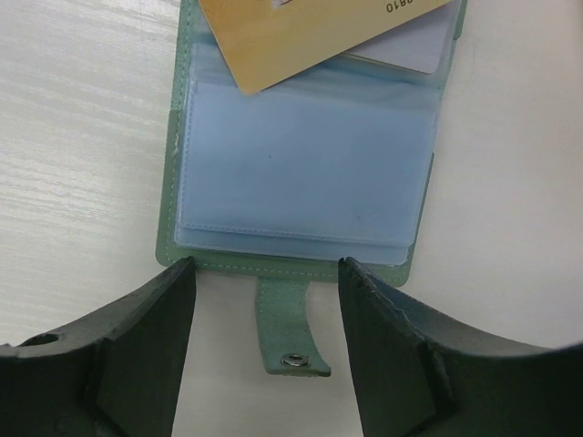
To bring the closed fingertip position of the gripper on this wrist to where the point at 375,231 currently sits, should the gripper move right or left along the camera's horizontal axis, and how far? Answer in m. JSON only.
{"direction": "right", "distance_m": 0.043}

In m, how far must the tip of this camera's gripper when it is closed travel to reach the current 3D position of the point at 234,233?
0.017

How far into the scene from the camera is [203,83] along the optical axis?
13.2 cm

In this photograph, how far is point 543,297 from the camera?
0.195m

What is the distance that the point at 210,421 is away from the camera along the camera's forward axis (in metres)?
0.165

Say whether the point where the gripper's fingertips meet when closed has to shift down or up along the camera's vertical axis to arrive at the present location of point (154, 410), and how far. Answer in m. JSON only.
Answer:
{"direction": "down", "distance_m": 0.030}

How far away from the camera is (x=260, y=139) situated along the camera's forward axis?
14.0 cm

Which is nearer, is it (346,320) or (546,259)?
(346,320)

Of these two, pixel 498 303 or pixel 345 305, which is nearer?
pixel 345 305

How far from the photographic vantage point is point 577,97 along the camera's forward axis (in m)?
0.177

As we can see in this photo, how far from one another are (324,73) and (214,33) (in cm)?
4.0

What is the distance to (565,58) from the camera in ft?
0.565

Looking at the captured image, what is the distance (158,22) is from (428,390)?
135 mm

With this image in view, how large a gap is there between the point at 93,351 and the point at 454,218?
6.04 inches

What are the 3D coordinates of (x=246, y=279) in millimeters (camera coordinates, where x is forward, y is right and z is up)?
(155, -18, -24)

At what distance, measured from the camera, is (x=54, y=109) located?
0.129m

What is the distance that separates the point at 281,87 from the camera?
13.8 centimetres

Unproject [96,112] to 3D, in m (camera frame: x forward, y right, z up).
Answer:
(0.132, -0.068, 0.037)

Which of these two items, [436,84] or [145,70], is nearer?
[145,70]

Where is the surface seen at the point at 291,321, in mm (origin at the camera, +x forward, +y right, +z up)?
(161, 0, -42)

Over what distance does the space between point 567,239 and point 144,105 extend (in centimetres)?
19.6

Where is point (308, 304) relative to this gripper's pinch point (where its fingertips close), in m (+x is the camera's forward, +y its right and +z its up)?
(0.015, 0.017, -0.018)

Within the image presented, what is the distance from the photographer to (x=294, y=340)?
15.8cm

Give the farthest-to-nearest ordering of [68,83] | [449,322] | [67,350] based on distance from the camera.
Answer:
1. [68,83]
2. [449,322]
3. [67,350]

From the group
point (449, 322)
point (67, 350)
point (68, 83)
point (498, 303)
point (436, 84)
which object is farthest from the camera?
point (498, 303)

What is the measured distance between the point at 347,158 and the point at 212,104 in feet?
0.173

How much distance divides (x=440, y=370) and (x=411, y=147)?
108 mm
